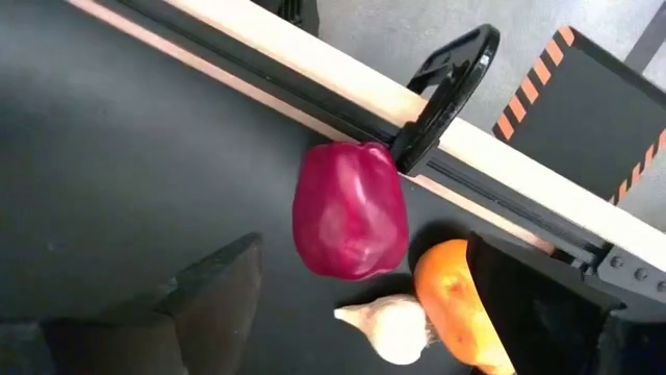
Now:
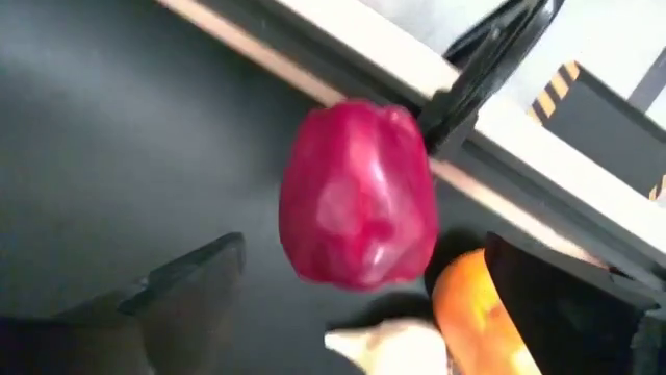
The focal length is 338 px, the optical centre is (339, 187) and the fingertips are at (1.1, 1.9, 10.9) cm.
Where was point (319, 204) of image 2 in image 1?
[320, 222]
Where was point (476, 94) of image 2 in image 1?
[435, 127]
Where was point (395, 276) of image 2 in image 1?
[379, 269]
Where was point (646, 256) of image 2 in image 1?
[581, 238]
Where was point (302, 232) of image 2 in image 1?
[309, 240]
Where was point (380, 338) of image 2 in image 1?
[375, 310]
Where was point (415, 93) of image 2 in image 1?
[389, 125]
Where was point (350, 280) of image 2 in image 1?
[345, 275]
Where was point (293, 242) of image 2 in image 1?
[303, 246]
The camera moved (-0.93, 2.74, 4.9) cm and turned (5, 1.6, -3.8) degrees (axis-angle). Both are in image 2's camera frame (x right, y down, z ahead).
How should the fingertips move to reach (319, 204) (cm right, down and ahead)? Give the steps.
Match in image 1: (320, 222)
Lens distortion: small
Corrected for the turn = (320, 222) rotated by (-5, -1.6, 3.8) degrees = (307, 251)
Parallax in y = 251 - 204 = 47 px
Pixels from centre = 251 - 187 = 64 px
Depth = (focal length × move down - pixels from centre × move ahead) / parallax = (338 × 2.74 - 64 × 4.9) / 47 = (926.12 - 313.6) / 47 = 612.52 / 47 = 13.0 cm
Right of the camera = (x - centre x) × depth / focal length = (319 - 339) × 13.0 / 338 = -0.8 cm
Down from the camera = (y - centre y) × depth / focal length = (204 - 187) × 13.0 / 338 = 0.7 cm
Offset = (right, down, depth) - fingertips = (-0.8, 0.7, 13.0) - (1.1, 1.9, 10.9) = (-1.9, -1.2, 2.1) cm
Between the fingers? no
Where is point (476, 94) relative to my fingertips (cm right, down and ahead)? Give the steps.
Match in image 1: (435, 127)
Lens distortion: small
Corrected for the turn = (435, 127) rotated by (-5, -1.6, 3.8) degrees = (427, 163)
Parallax in y = 163 - 94 = 69 px
Pixels from centre = 163 - 187 = -24 px
Depth = (focal length × move down - pixels from centre × move ahead) / parallax = (338 × 2.74 - (-24) × 4.9) / 69 = (926.12 - (-117.6)) / 69 = 1043.72 / 69 = 15.1 cm
Right of the camera = (x - centre x) × depth / focal length = (476 - 339) × 15.1 / 338 = 6.1 cm
Down from the camera = (y - centre y) × depth / focal length = (94 - 187) × 15.1 / 338 = -4.2 cm
Offset = (right, down, depth) - fingertips = (6.1, -4.2, 15.1) - (1.1, 1.9, 10.9) = (5.0, -6.1, 4.2) cm
Between the fingers? no
